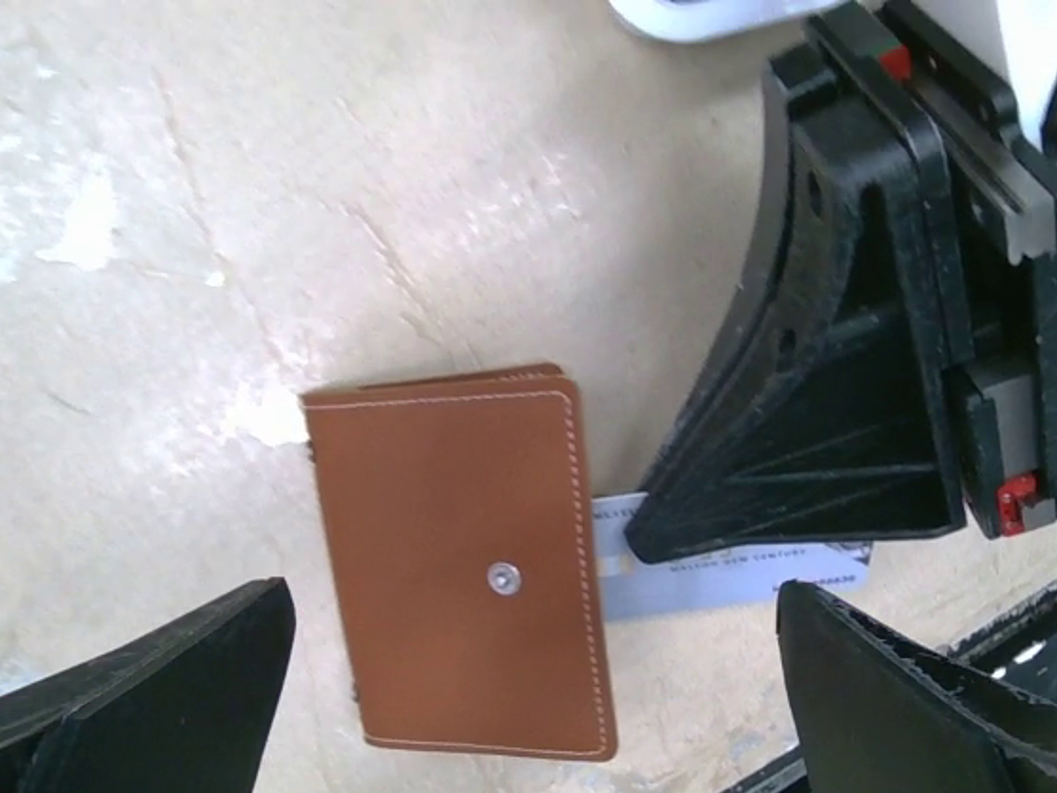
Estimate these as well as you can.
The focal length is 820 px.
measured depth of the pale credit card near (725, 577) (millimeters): 242
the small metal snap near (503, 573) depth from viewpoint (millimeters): 219
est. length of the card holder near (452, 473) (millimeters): 106
